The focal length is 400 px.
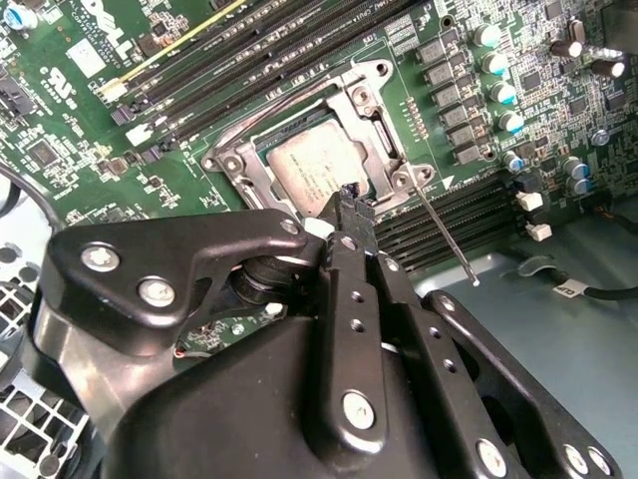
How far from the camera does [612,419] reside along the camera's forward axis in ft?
0.455

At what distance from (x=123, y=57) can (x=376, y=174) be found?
0.128 meters

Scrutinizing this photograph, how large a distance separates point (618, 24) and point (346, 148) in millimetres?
120

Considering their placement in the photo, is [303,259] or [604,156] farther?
[604,156]

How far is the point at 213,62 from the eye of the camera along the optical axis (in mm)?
173

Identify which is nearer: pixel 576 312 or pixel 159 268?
pixel 159 268

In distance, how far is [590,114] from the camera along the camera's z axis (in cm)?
18.4

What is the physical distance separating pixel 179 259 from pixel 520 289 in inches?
7.17

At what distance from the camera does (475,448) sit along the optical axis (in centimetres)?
6.6

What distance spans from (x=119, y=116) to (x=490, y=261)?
206 millimetres

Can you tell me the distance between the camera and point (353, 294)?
0.096 m

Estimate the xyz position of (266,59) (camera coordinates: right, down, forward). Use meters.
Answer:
(-0.023, -0.078, 0.173)

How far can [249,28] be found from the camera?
166 mm

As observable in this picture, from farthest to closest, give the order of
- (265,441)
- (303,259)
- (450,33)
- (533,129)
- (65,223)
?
1. (65,223)
2. (533,129)
3. (450,33)
4. (303,259)
5. (265,441)

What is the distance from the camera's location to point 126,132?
0.634 ft

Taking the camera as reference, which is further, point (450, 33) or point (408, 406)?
point (450, 33)

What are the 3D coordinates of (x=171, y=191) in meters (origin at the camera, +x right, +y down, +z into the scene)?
(-0.078, -0.025, 0.209)

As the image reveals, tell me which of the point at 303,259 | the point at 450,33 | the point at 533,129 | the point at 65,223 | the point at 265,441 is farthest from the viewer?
the point at 65,223

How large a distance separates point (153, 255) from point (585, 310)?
0.184 m

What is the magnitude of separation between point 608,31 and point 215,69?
16.8 centimetres

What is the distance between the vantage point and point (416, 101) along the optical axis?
182mm

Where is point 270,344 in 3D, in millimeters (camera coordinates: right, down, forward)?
(-9, 21, 78)

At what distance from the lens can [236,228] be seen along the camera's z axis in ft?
0.332
